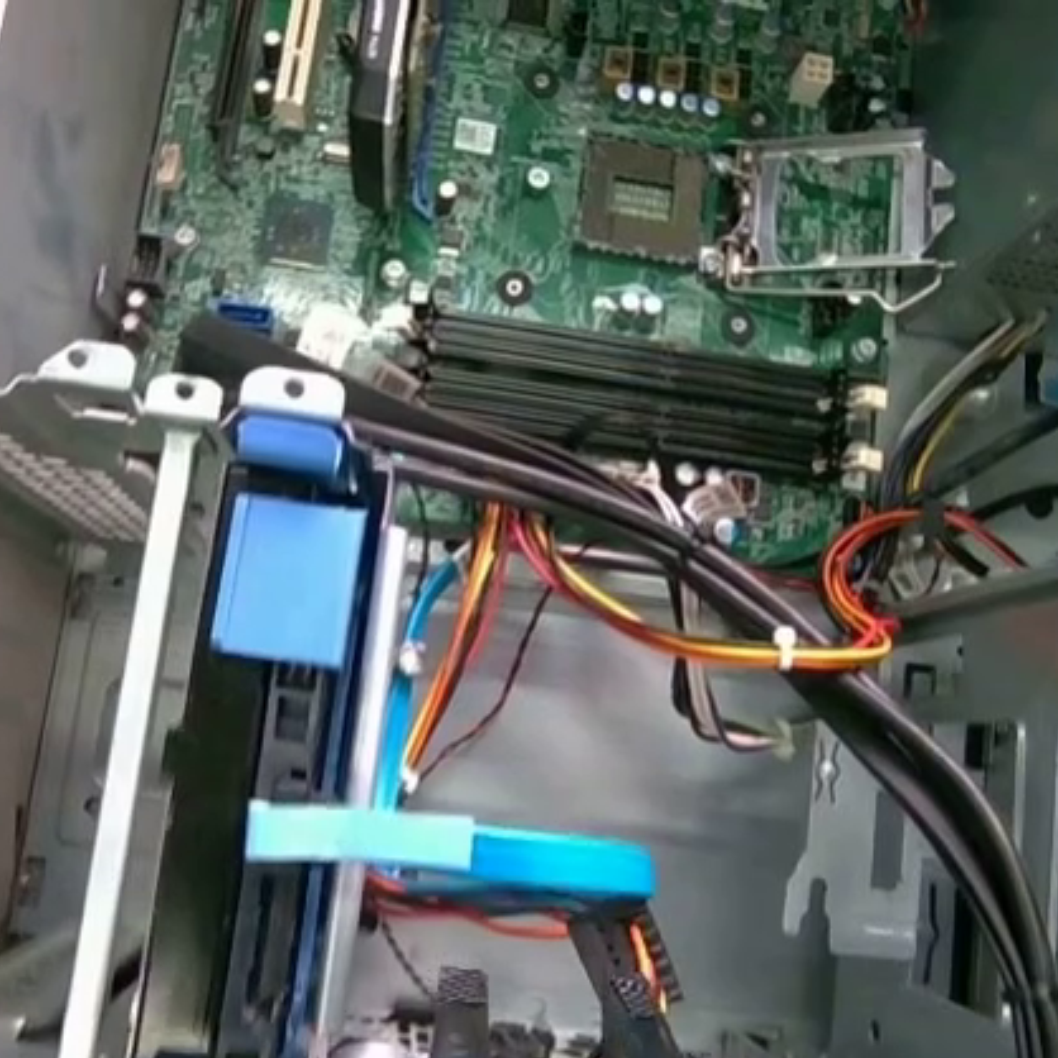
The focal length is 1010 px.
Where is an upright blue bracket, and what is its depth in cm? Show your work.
Pixel: (289, 507)
Endpoints: (276, 662), (299, 502)
Size in the image = √((299 - 276)² + (662 - 502)²) = 162 px
True size ≈ 2.7 cm
Distance = focal length · true size / size in the image = 1010 · 2.7 / 162 = 16.8 cm
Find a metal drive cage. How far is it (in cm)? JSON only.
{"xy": [122, 745], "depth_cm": 16.2}
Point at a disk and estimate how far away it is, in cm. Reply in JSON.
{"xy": [282, 578], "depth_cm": 16.5}
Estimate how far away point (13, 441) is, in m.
0.201
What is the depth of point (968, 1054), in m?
0.238
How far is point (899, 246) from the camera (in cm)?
31.9
